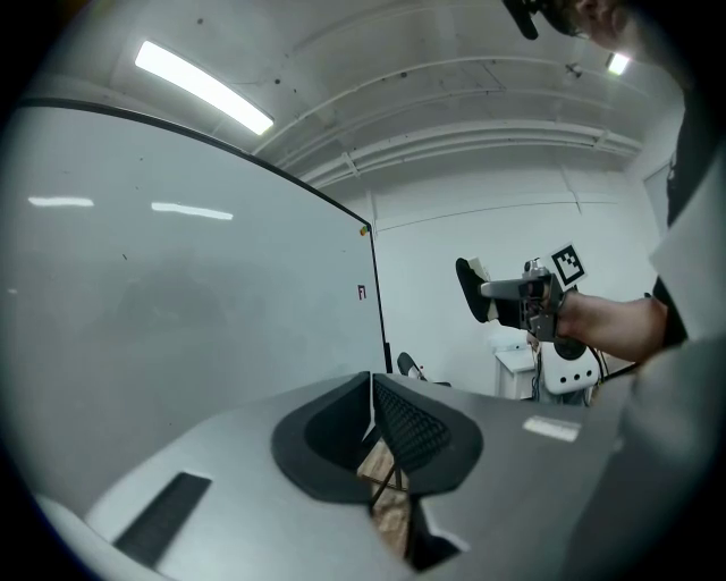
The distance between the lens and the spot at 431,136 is 49 inches.
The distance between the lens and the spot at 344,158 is 59 inches.
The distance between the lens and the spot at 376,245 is 80 inches.
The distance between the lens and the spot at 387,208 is 80 inches.
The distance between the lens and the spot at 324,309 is 19 inches.
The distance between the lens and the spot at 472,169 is 65 inches.
